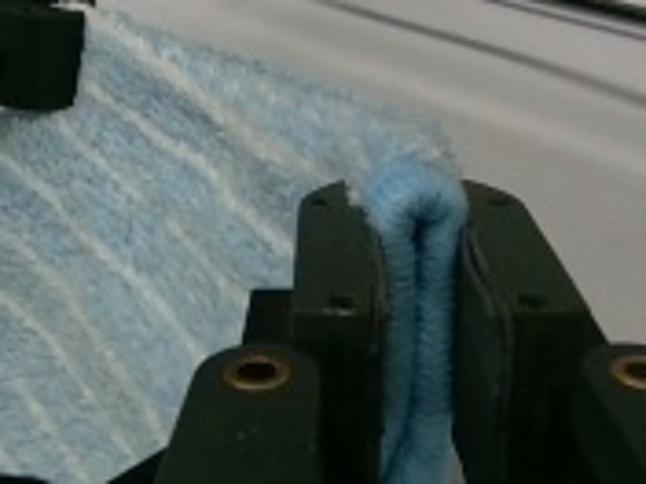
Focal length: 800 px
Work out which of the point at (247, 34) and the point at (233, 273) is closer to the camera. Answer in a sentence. In the depth comparison of the point at (247, 34) and the point at (233, 273), the closer one is the point at (233, 273).
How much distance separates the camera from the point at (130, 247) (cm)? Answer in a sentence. The camera is separated from the point at (130, 247) by 16.6 centimeters.
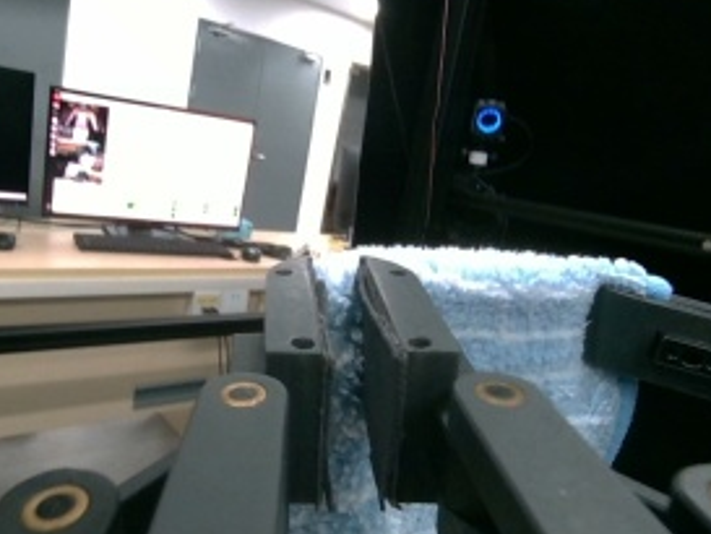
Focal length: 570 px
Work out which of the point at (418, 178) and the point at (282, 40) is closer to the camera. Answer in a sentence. In the depth comparison of the point at (418, 178) and the point at (282, 40), the closer one is the point at (418, 178).
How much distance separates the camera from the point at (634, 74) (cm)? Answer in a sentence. The camera is separated from the point at (634, 74) by 122.1 centimeters.
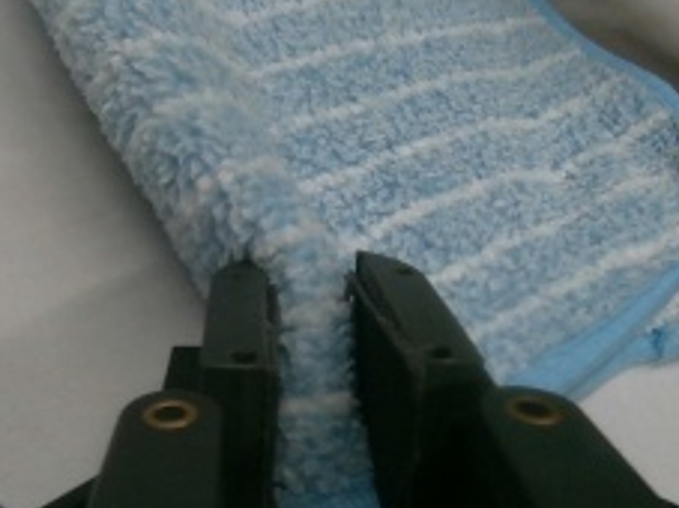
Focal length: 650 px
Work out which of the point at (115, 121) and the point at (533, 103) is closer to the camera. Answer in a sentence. In the depth comparison of the point at (115, 121) and the point at (533, 103), the closer one is the point at (115, 121).
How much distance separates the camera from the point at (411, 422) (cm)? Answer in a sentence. The camera is separated from the point at (411, 422) by 7.5 centimeters.
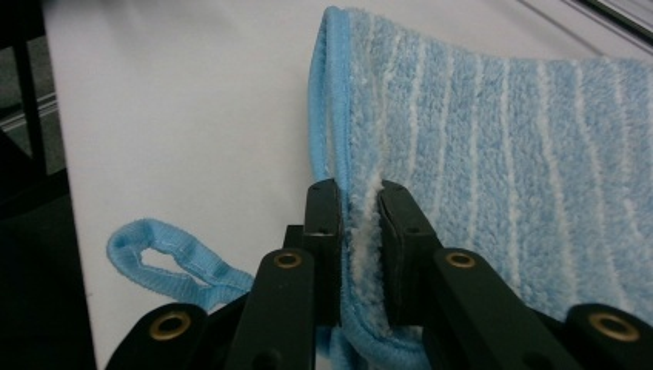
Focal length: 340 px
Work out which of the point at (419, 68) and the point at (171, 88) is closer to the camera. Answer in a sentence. In the depth comparison of the point at (419, 68) and the point at (171, 88), the closer one is the point at (419, 68).
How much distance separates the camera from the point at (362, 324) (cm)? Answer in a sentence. The camera is separated from the point at (362, 324) by 8.1 centimeters.
